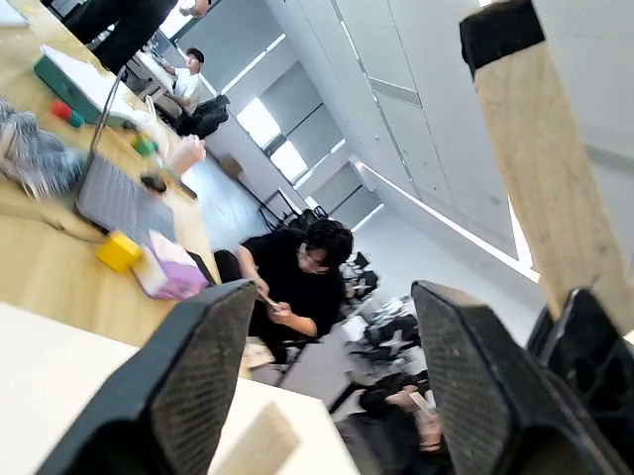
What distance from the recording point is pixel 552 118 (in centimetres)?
13.2

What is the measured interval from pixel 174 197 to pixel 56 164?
1.729ft

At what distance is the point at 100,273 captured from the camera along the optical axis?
57.0cm

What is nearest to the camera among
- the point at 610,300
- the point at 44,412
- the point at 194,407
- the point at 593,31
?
the point at 194,407

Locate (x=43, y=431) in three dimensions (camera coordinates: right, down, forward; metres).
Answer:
(-0.300, 0.180, 0.311)

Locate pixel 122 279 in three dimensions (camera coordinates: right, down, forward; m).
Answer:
(-0.414, 0.036, 0.608)

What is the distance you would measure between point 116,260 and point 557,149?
2.345 ft

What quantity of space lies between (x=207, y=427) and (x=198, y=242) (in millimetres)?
1066

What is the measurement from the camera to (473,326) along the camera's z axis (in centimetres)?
6.5

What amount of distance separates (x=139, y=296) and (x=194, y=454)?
25.68 inches

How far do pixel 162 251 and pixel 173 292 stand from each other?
9.4 cm

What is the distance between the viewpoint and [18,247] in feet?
1.52

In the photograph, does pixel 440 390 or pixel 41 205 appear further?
pixel 41 205

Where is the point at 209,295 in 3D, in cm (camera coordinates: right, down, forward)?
(-3.1, 0.9, 7.9)

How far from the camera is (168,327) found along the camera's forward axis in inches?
2.62

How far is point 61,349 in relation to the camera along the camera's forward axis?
39.0 cm

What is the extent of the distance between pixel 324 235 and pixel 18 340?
0.89m

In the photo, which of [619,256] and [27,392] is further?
[27,392]

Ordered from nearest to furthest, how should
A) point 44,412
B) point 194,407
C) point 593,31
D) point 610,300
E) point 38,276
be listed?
point 194,407 → point 610,300 → point 44,412 → point 38,276 → point 593,31

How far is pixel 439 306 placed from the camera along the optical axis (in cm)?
7.9

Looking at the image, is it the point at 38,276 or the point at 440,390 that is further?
the point at 38,276

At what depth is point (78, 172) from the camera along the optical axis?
0.69m

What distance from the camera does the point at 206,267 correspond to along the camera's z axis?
3.053ft
